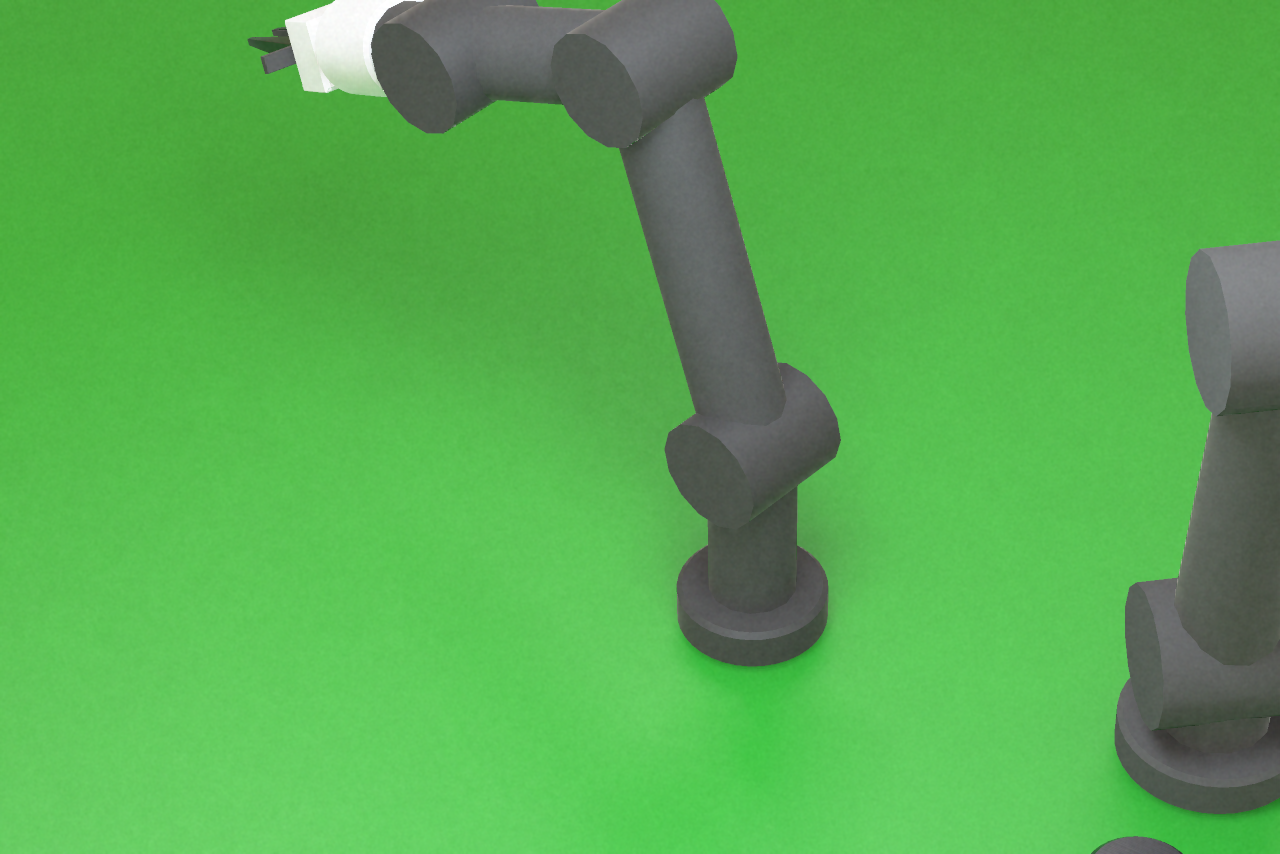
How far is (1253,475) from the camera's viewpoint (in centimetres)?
218.6

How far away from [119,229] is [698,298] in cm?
74.9

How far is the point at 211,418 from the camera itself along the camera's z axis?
9.006ft

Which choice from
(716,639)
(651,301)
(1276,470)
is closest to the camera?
(1276,470)

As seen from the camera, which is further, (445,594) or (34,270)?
(34,270)

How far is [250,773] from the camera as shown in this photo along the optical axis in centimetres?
245.5

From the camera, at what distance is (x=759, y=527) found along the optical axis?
2461 millimetres

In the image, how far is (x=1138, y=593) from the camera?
238.0 centimetres

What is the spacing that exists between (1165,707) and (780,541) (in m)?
0.308

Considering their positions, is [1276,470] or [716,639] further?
[716,639]

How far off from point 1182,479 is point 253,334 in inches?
29.89

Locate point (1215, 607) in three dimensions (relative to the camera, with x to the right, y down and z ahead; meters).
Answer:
(0.382, 0.120, 2.298)

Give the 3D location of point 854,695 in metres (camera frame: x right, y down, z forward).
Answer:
(0.155, 0.194, 2.501)

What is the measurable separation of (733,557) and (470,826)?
0.891ft

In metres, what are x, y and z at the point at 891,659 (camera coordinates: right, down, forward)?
(0.184, 0.170, 2.528)

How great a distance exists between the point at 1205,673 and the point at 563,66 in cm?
59.5

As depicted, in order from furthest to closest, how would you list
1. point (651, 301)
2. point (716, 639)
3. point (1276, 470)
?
point (651, 301) > point (716, 639) > point (1276, 470)

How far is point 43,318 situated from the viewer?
9.329 ft

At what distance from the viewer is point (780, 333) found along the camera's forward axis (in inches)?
110.63

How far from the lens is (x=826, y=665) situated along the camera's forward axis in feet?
8.283

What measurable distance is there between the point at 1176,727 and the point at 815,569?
0.309 meters

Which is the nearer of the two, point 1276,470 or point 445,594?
point 1276,470

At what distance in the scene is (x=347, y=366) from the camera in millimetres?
2790
